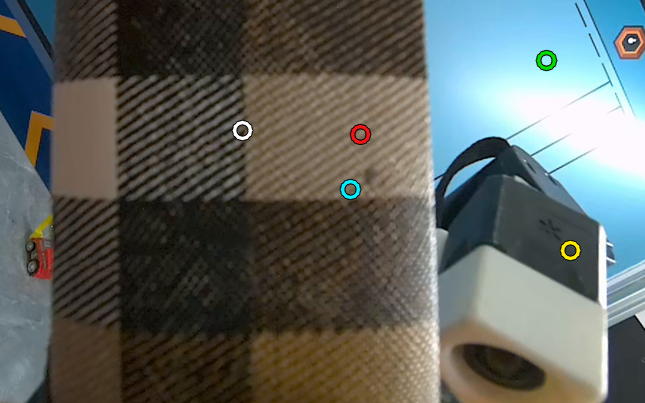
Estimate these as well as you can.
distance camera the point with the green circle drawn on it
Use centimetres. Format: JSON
{"value_cm": 72.3}
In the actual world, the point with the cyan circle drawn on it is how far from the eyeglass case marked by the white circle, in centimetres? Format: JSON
{"value_cm": 1.7}
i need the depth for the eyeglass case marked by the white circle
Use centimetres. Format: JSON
{"value_cm": 6.7}
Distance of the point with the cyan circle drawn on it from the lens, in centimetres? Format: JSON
{"value_cm": 7.2}
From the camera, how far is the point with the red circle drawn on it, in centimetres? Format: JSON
{"value_cm": 7.2}
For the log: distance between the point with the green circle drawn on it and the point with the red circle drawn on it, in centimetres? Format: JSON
{"value_cm": 73.7}
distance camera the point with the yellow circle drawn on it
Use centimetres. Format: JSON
{"value_cm": 14.7}
